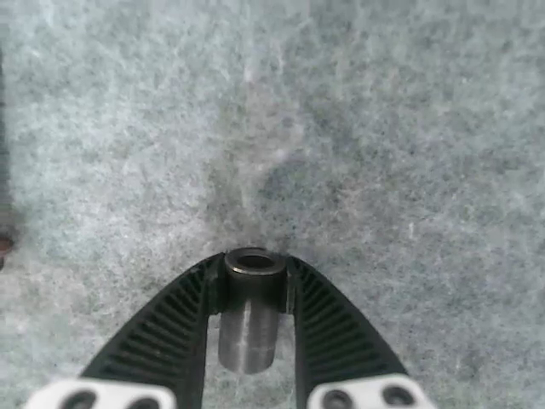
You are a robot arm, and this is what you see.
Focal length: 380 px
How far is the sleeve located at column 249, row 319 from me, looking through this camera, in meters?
It's 0.112 m away.
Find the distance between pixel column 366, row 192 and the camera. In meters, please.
Roughly 0.118 m from the viewpoint.
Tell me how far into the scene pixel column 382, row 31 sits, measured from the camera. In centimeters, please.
Depth: 10.6 cm.
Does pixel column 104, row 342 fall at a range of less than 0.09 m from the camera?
no
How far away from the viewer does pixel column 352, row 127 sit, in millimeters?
Around 114 mm.
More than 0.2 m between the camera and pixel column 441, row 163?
no
